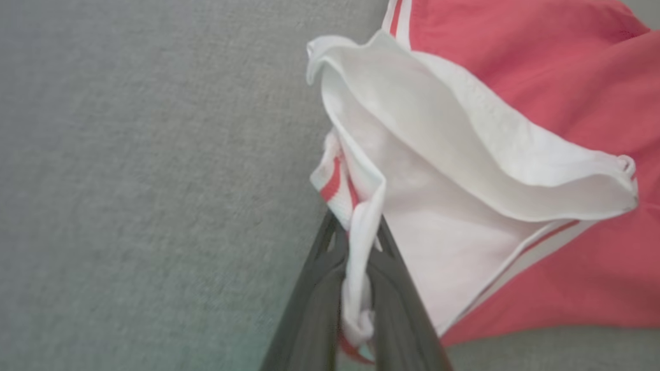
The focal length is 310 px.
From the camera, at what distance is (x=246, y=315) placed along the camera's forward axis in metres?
0.115

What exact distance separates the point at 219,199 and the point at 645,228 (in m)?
0.194

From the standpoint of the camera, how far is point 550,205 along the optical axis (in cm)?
11.5

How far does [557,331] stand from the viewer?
12.6cm

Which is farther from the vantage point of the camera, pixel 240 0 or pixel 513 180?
pixel 240 0

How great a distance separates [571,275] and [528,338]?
0.033 m

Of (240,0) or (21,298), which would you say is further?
(240,0)

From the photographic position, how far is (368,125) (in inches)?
4.44

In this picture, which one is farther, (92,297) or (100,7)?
(100,7)

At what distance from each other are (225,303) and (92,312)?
44 mm

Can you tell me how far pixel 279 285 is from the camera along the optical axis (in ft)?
0.394

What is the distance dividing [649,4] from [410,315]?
1.403 feet

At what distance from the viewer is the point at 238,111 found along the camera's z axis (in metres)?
0.146

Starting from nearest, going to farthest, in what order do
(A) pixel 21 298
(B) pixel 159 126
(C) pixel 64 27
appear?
(A) pixel 21 298 → (B) pixel 159 126 → (C) pixel 64 27

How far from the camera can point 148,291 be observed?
0.115 metres

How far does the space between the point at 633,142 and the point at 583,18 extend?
4.16 inches

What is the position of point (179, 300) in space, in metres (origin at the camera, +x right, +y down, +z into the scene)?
(-0.054, 0.042, 0.115)

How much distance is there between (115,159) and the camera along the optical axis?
131 mm

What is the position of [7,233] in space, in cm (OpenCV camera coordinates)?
(-11.8, 1.8, 11.7)

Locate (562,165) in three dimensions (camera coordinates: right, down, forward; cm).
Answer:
(9.3, -0.8, 11.6)

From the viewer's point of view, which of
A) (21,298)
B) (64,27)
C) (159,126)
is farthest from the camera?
(64,27)

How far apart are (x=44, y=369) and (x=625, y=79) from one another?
0.308m

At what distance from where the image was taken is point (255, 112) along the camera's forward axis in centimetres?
14.6
